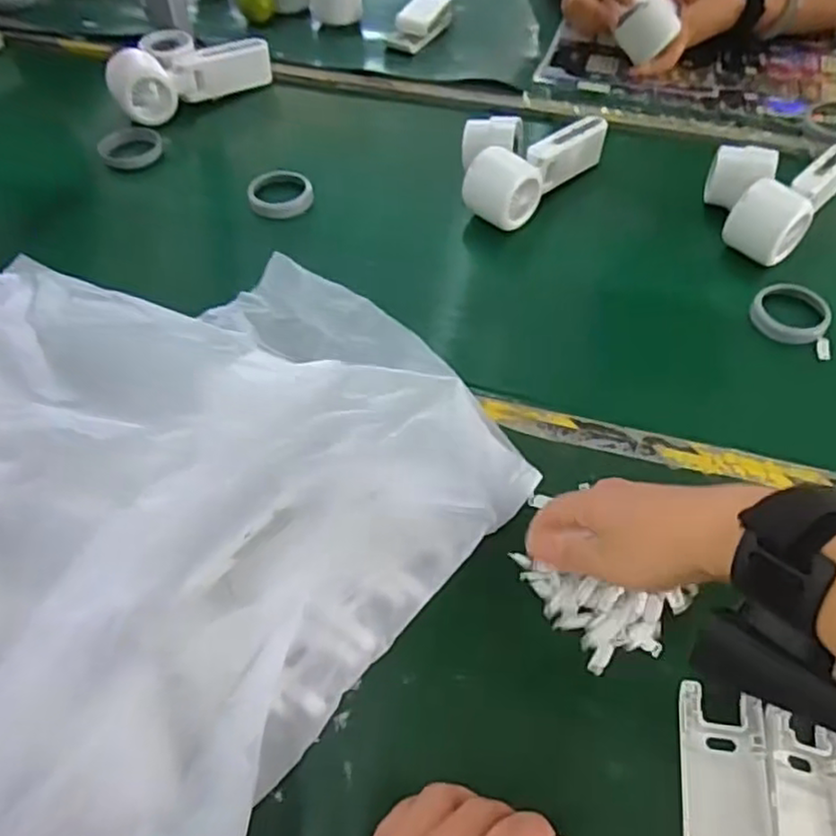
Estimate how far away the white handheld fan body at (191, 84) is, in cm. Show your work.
Edge pixels: (108, 89), (272, 76)
Actual size: about 17.2 cm
Size in the image = sqrt((272 - 108)^2 + (89 - 76)^2) = 165 px
Focal length: about 690 px
Depth = focal length * actual size / size in the image = 690 * 17.2 / 165 = 71.9 cm
